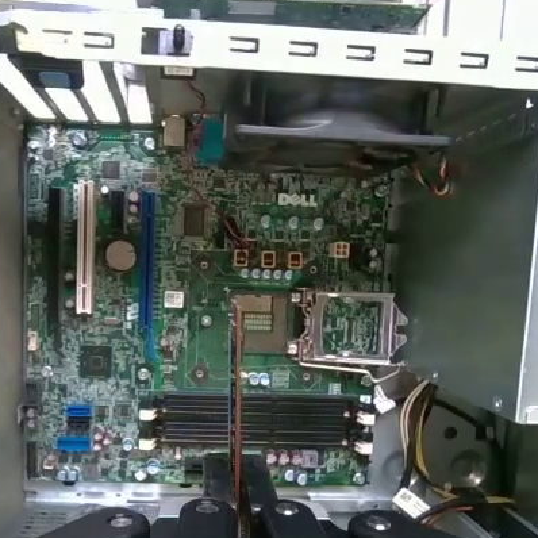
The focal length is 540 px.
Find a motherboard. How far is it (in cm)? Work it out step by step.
Location: (149, 238)
Edge pixels: (26, 304), (383, 310)
Apparent size = √((383 − 26)² + (310 − 304)²) = 357 px
True size ≈ 24.2 cm
Distance = focal length × true size ÷ apparent size = 540 × 24.2 ÷ 357 = 36.6 cm
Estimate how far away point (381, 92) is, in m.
0.217
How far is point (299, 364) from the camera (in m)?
0.368
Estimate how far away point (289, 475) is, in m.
0.374
